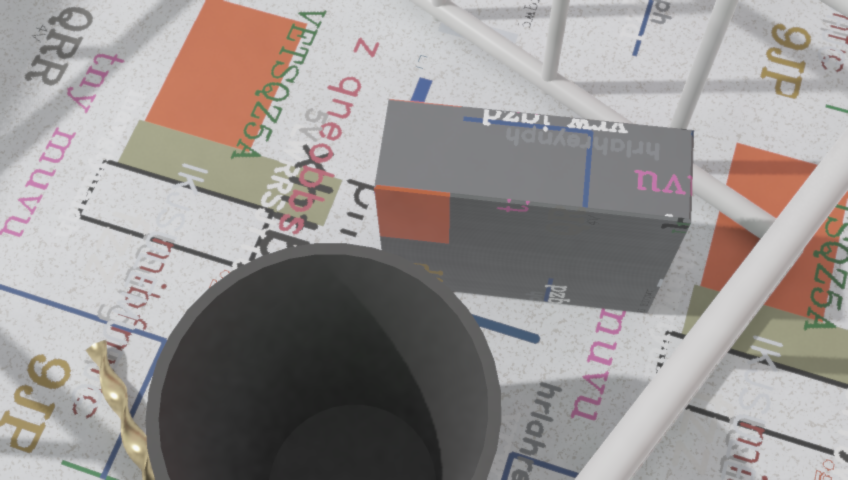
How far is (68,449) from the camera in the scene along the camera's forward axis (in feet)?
1.12

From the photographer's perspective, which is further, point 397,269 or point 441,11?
point 441,11

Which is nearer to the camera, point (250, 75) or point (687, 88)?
point (687, 88)

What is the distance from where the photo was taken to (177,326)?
0.26 meters

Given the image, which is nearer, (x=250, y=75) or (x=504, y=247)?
(x=504, y=247)

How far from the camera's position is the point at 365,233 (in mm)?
369

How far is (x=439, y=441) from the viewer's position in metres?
0.32

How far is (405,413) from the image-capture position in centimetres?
33.3

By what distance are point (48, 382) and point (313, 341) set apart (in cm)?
10.2

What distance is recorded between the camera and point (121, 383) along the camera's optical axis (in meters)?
0.34

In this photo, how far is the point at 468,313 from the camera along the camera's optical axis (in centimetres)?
25.8

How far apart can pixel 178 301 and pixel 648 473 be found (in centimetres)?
15.9

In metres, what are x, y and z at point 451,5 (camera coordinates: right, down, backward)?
(0.010, -0.084, -0.395)

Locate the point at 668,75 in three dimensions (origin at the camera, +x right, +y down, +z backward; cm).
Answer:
(8.7, -5.9, -39.3)

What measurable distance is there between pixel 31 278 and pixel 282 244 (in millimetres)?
83

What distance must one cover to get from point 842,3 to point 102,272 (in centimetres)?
23.9

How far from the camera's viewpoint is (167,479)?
0.797 feet
